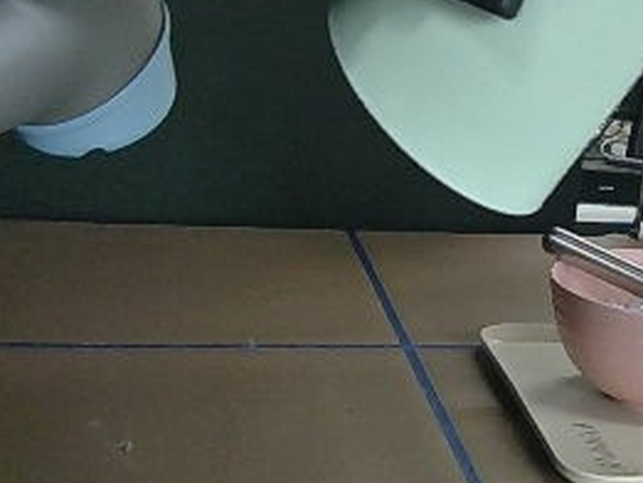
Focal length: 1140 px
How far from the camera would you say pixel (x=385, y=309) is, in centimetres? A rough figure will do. 110 cm.
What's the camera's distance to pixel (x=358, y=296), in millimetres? 1139 mm.
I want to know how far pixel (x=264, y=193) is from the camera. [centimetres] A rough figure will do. 138 cm.
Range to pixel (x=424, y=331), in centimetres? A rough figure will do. 104 cm.
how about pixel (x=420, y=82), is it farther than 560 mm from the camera No.
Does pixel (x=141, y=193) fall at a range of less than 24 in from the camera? No.
